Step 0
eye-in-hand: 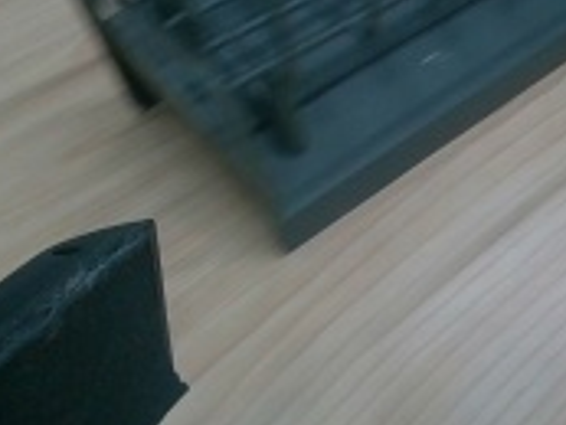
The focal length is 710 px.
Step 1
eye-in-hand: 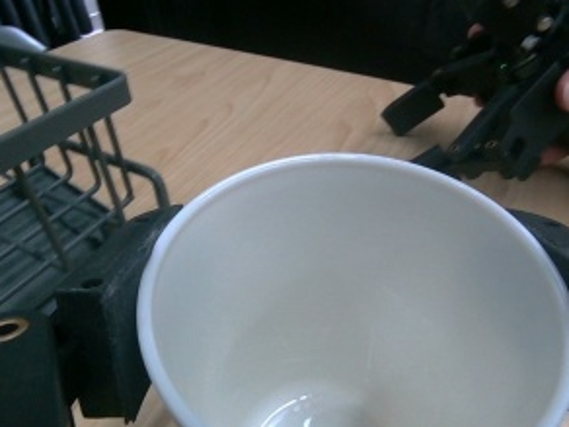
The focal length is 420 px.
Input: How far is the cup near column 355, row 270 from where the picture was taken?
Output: 11.5 centimetres
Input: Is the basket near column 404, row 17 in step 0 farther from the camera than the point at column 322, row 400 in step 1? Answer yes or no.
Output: yes
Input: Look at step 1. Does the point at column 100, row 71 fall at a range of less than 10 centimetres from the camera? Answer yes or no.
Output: no
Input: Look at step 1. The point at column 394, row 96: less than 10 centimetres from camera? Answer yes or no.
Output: no
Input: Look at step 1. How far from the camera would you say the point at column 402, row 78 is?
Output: 114.0 centimetres
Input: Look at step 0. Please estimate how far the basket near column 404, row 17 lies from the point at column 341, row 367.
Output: 11.8 centimetres
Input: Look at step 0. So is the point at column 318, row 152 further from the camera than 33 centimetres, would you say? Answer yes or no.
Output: no
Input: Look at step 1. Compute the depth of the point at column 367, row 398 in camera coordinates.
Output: 13.1 centimetres
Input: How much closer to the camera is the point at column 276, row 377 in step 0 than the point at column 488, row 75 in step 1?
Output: 6.8 centimetres
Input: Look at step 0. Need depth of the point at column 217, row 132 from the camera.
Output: 21.3 centimetres
